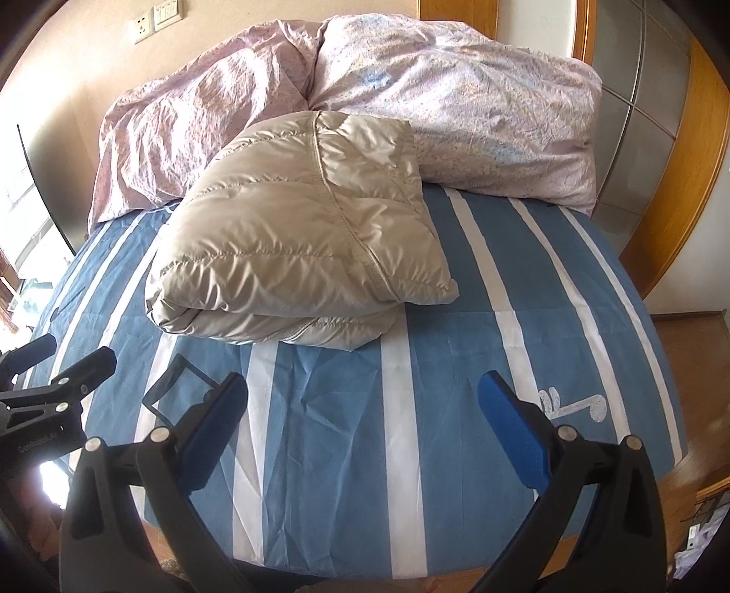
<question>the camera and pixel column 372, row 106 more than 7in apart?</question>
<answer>Yes</answer>
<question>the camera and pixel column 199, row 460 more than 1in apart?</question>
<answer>Yes</answer>
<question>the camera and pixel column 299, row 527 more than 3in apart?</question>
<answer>Yes</answer>
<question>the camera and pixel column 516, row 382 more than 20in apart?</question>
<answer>No</answer>
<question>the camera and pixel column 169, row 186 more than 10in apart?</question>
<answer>Yes</answer>
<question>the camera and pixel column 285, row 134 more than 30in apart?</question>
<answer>No</answer>
